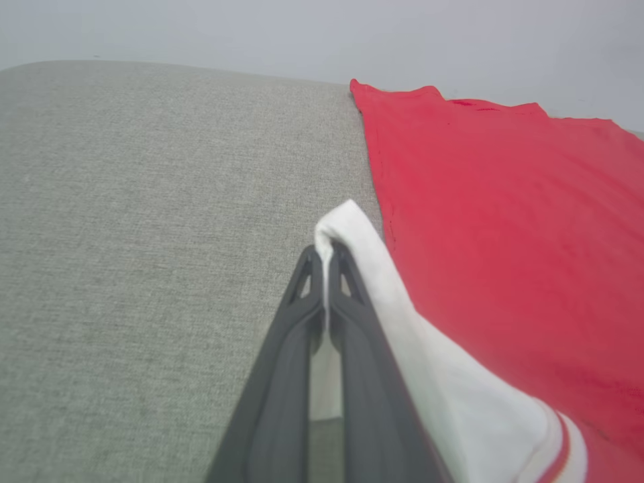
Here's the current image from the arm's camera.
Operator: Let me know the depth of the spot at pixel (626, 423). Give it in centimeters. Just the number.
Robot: 14.4
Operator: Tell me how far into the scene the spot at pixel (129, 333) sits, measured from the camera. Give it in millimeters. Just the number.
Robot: 158
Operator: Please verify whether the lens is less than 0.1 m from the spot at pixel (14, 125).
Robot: No.
